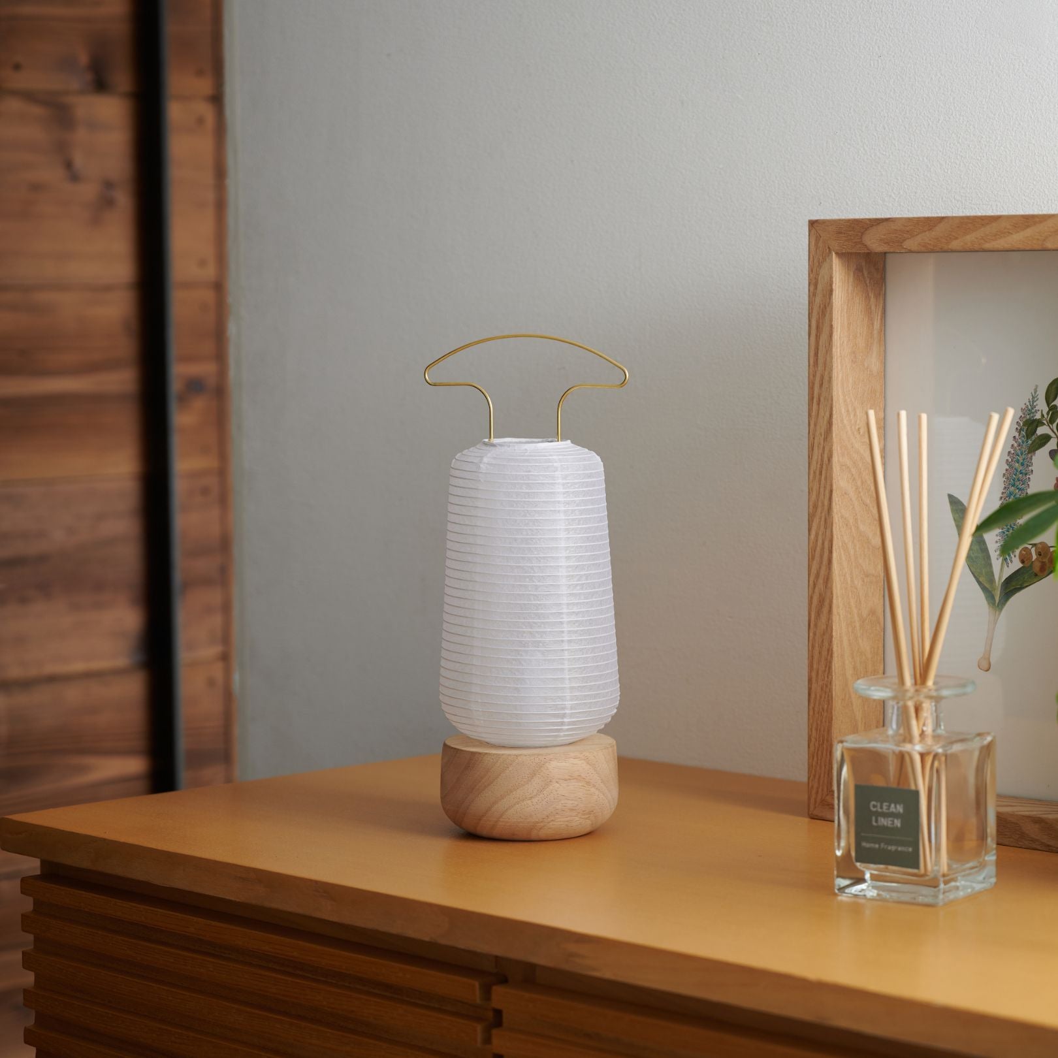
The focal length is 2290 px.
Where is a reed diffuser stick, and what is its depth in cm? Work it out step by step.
Location: (898, 635)
Opposite edges: (870, 413), (927, 873)
Size in the image = √((927 − 870)² + (873 − 413)²) = 464 px
Real size ≈ 23.7 cm
Distance from the camera = focal length × real size / size in the image = 2290 × 23.7 / 464 = 117.0 cm
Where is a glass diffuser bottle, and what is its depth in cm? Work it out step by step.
Location: (914, 801)
Opposite edges: (914, 902), (916, 687)
Size in the image = √((916 − 914)² + (902 − 687)²) = 215 px
Real size ≈ 10.9 cm
Distance from the camera = focal length × real size / size in the image = 2290 × 10.9 / 215 = 116.1 cm
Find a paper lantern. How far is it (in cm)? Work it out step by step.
Location: (527, 622)
Opposite edges: (527, 334), (531, 834)
Size in the image = √((531 − 527)² + (834 − 334)²) = 500 px
Real size ≈ 28.2 cm
Distance from the camera = focal length × real size / size in the image = 2290 × 28.2 / 500 = 129.2 cm
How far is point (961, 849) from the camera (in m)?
1.156
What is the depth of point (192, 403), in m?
1.745
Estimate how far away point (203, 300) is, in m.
1.747
